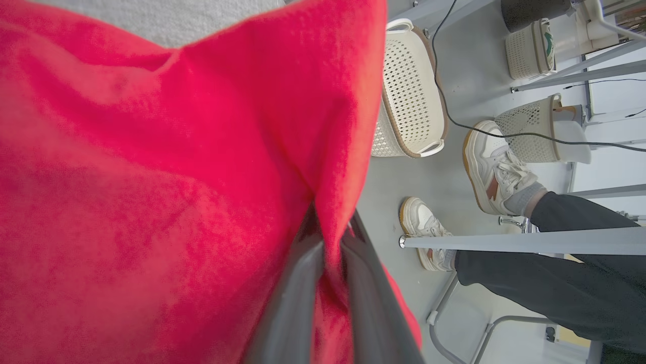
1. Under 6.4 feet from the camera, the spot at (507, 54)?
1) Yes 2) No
1
